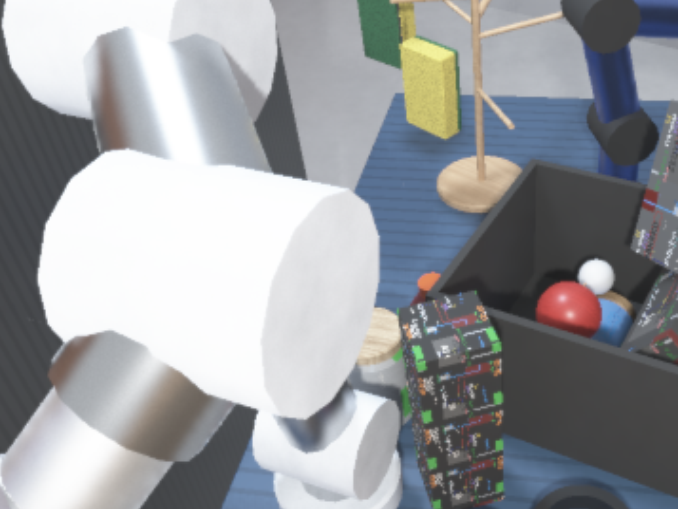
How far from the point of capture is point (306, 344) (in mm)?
339

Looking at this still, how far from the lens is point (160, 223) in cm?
33.3

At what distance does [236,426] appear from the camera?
1.400 m

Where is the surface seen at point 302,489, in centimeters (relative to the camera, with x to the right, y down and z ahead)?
(-3.5, 22.9, 82.2)

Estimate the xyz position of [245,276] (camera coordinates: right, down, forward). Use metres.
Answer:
(-0.033, 0.008, 0.310)

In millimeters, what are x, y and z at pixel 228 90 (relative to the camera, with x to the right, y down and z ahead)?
(-52, -78, 419)

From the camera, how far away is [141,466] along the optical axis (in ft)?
1.180

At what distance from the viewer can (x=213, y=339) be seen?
31.8 centimetres

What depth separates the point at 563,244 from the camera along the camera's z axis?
100.7 cm

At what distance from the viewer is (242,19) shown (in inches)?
18.43

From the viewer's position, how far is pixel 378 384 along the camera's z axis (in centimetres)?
84.9

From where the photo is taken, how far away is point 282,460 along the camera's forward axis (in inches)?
30.43
